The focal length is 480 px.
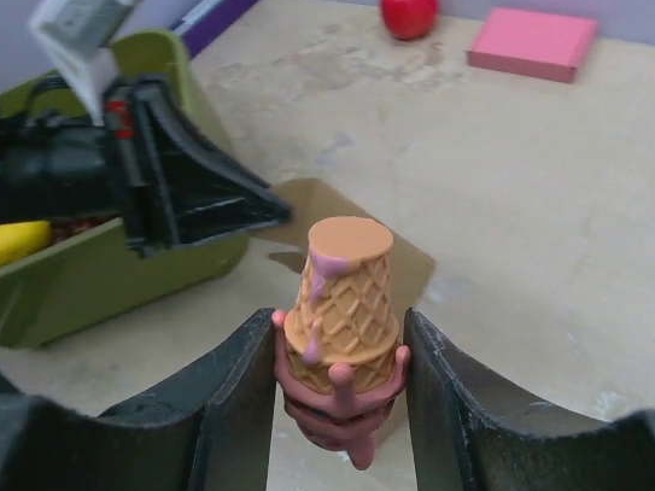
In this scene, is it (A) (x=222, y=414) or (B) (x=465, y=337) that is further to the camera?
(B) (x=465, y=337)

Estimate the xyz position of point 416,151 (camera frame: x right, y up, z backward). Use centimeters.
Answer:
(10.6, 11.1, -56.2)

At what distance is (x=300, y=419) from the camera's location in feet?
0.44

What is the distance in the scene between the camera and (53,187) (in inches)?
10.74

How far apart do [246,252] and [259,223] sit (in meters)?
0.25

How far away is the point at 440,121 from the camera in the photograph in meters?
0.57

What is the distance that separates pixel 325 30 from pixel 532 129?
1.180ft

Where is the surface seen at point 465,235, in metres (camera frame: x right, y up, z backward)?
(0.143, 0.010, -0.490)

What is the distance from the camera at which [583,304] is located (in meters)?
0.42

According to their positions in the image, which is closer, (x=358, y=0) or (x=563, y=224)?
(x=563, y=224)

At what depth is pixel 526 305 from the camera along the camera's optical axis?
0.44 m

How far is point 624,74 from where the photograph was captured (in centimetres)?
52.9

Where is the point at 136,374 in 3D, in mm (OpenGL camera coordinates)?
(-210, -143, -525)

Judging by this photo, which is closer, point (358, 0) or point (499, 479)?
point (499, 479)

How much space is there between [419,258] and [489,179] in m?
0.28

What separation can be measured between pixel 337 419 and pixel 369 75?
0.59 metres

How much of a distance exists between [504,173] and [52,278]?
469 mm

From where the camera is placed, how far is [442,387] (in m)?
0.09

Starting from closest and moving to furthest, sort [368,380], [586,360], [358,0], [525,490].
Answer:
[525,490]
[368,380]
[586,360]
[358,0]

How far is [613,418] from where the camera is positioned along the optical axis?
14.57 inches

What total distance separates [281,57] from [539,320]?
0.53 meters

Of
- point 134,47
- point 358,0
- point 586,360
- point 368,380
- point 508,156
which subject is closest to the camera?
point 368,380

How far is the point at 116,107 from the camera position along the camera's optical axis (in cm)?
25.0
